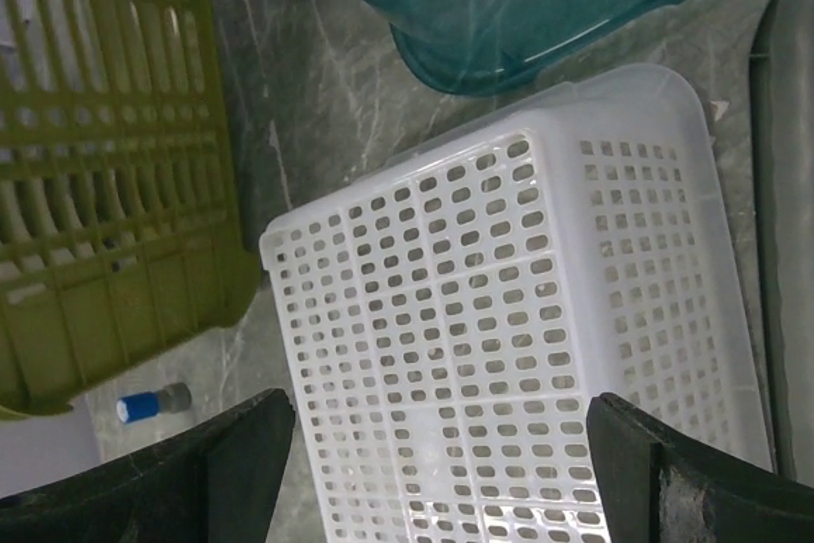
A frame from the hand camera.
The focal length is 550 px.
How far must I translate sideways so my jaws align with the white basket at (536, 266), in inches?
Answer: 1.3 inches to the right or so.
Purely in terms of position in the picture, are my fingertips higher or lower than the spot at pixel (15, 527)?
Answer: The fingertips are higher in the picture.
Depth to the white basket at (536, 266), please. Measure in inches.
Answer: Close to 8.8 inches.
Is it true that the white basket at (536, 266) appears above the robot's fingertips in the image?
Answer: Yes.
